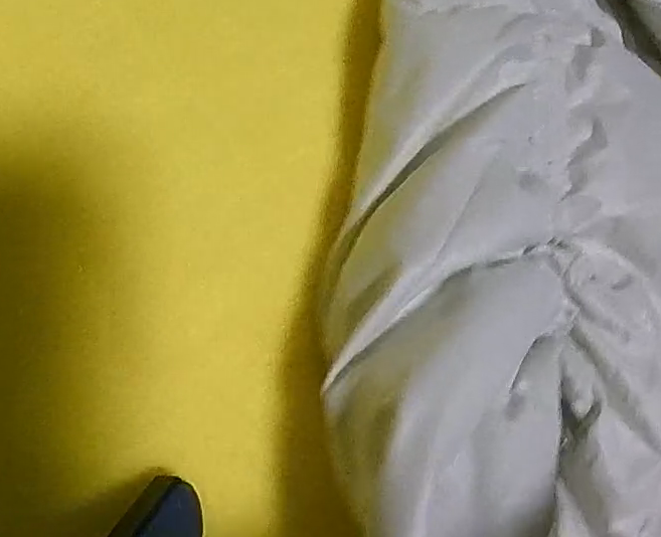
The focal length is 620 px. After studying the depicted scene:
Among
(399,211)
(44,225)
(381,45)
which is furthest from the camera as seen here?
(381,45)

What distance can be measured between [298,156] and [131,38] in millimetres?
52

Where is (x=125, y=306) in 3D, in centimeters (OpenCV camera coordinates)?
(-4.2, 0.7, 12.2)

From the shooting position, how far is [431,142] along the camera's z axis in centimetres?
14.9

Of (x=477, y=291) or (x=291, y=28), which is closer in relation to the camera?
(x=477, y=291)

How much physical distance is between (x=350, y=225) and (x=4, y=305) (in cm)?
8.0

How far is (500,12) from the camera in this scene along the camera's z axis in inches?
6.57

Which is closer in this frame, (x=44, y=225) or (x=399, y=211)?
(x=44, y=225)

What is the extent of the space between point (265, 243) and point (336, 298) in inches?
0.84

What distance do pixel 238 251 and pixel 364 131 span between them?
0.048 metres

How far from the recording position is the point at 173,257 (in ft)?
0.428

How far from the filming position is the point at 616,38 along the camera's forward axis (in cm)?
21.1

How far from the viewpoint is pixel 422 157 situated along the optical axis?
0.487ft

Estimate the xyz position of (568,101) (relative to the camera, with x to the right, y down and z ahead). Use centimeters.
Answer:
(7.3, -5.4, 18.1)

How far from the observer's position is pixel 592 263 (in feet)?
0.569

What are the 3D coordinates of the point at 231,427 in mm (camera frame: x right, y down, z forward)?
(-22, 33, 129)

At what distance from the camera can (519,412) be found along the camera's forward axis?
125mm

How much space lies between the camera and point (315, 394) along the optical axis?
144mm

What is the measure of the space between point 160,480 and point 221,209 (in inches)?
2.39

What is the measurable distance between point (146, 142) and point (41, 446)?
6.7 cm

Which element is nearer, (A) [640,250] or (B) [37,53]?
(B) [37,53]

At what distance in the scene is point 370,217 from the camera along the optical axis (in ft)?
0.486

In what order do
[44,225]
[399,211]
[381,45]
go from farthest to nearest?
[381,45], [399,211], [44,225]
